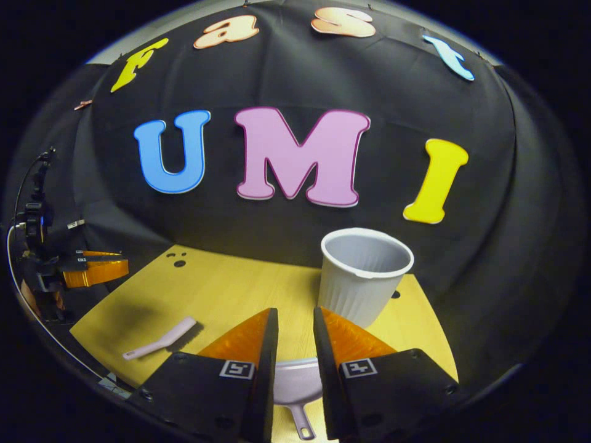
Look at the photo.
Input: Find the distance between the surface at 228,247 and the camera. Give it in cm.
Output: 70.4cm
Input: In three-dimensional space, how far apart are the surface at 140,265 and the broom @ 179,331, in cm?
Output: 48.4cm
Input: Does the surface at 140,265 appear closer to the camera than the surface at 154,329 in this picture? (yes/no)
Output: no
